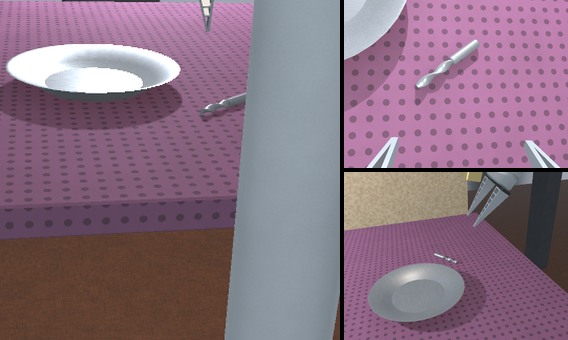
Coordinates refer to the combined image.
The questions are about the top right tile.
What move in the gripper's own frame would carry the fingertips to the drill bit? A rough figure will do. Answer in a sentence.
Answer:
The move is 5 mm to the left, 1 mm up and 121 mm forward.
